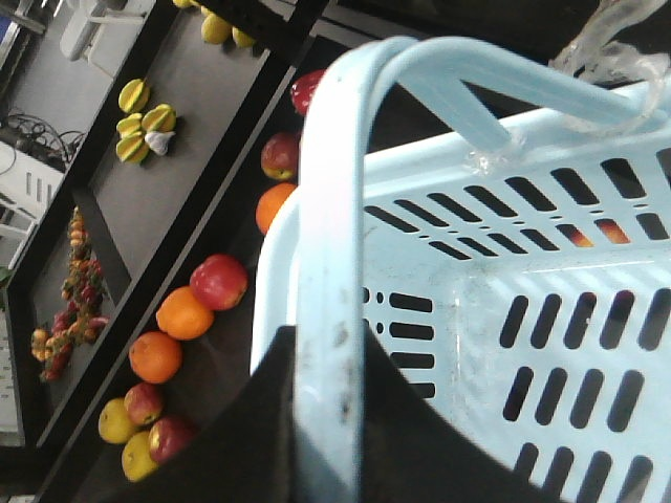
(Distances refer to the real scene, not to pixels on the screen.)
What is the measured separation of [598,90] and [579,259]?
160 millimetres

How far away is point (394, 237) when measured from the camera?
0.27 meters

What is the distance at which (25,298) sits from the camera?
5.409 ft

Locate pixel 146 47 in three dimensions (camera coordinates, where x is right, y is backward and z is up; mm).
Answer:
(-516, -1504, 527)

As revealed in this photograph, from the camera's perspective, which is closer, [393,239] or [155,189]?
[393,239]

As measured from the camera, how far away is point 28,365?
55.68 inches

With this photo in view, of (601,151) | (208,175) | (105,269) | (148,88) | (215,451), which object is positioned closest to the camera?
(215,451)

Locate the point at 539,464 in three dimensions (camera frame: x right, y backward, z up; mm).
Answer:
(115, -281, -126)

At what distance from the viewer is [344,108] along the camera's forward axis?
97 mm

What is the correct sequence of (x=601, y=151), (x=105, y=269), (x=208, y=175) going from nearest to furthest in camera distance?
(x=601, y=151)
(x=208, y=175)
(x=105, y=269)

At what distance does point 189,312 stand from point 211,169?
28.3cm

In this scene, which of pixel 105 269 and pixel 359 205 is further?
pixel 105 269

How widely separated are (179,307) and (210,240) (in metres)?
0.14

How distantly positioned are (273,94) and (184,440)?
625 millimetres

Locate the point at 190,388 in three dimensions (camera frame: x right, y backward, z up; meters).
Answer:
(-0.241, -0.932, -0.283)

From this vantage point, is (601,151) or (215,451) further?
(601,151)

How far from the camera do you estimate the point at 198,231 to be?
942 millimetres

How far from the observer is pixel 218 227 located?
3.121 feet

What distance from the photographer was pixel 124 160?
1353mm

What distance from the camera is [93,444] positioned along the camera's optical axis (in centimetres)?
106.4

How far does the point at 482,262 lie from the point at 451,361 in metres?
0.06

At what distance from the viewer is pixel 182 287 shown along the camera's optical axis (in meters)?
0.92

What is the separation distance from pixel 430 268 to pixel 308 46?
26.06 inches
